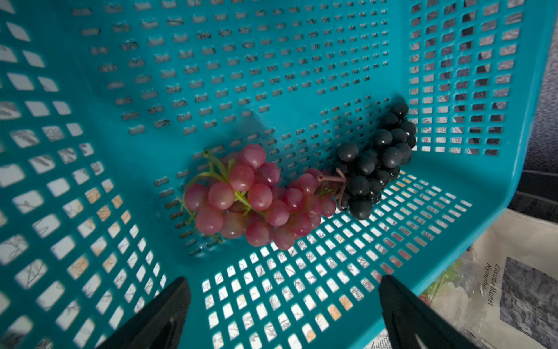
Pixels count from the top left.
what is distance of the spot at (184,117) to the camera 145 mm
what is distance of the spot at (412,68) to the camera 218 mm
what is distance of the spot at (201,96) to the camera 147 mm
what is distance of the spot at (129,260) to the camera 118 mm
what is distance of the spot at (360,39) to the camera 194 mm
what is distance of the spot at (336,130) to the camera 207 mm
